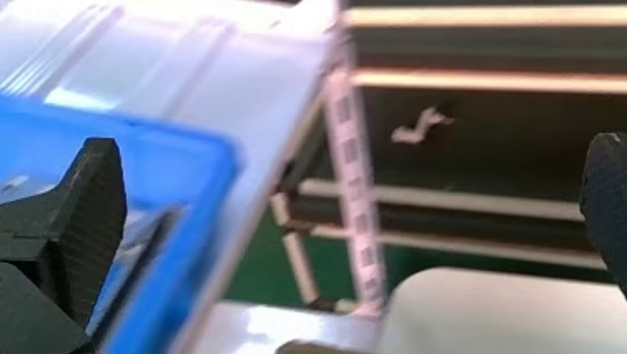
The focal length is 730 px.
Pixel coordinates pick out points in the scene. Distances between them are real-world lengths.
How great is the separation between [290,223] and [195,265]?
3.664ft

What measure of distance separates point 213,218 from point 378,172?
109.8 centimetres

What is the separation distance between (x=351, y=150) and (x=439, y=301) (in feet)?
0.615

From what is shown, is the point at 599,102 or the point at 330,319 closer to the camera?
the point at 330,319

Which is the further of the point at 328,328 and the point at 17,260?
the point at 328,328

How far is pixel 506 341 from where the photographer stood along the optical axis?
70.6 cm

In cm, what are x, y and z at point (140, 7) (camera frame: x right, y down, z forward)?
(-16.3, -16.0, 67.1)

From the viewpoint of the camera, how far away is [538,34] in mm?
1130

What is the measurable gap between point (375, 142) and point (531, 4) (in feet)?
1.554

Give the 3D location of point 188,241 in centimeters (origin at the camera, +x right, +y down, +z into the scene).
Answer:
(-6.2, 3.2, 36.1)

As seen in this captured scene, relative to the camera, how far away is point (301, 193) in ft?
4.989

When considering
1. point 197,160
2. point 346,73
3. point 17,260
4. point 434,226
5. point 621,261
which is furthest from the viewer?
point 434,226

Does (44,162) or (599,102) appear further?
(599,102)

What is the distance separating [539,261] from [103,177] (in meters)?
1.391

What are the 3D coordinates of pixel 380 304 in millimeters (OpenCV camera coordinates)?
(73, 139, 807)

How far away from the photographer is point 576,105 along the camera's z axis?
1.516 m

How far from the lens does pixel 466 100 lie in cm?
158.5

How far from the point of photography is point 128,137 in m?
0.435

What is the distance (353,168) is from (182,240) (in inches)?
14.19

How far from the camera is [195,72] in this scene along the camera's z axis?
23.36 inches

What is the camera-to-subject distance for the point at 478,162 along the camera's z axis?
4.717 feet

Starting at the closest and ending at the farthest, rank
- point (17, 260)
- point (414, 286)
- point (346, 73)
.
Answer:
point (17, 260) < point (346, 73) < point (414, 286)

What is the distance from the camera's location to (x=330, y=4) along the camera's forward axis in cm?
59.0
